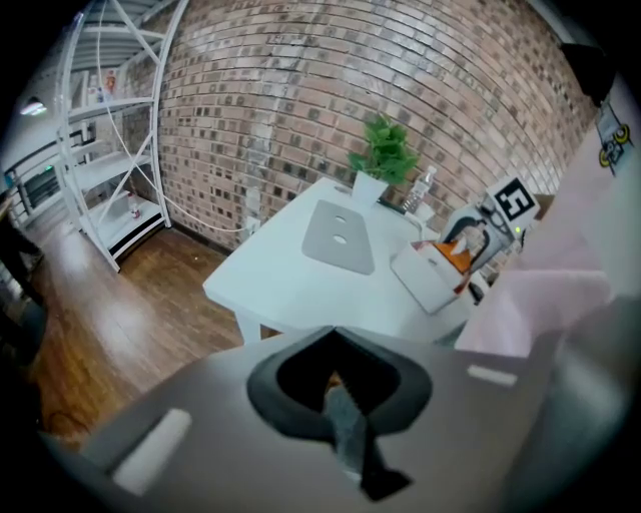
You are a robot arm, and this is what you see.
- Euclidean the white counter seen at (290,286)–the spot at (393,173) (cm): 45.6
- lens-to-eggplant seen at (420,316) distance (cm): Can't see any eggplant
- the spot at (323,152) depth (cm): 52.0
